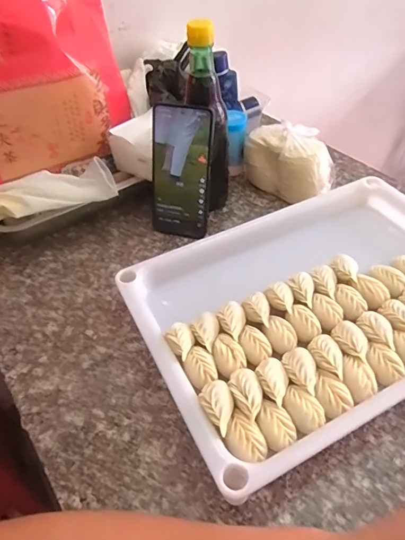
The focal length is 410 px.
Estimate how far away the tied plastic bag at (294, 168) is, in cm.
60.6
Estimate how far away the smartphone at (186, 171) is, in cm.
52.8
